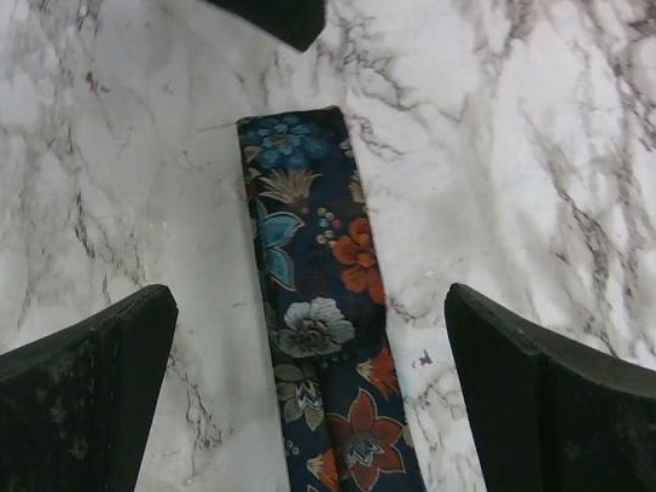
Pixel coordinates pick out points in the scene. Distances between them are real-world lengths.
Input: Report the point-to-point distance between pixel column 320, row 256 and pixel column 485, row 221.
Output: 0.106 metres
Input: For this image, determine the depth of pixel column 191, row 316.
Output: 0.206 metres
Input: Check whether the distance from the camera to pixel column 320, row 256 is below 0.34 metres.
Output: yes
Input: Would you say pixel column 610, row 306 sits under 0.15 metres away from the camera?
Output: no
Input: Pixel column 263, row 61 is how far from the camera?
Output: 0.233 metres
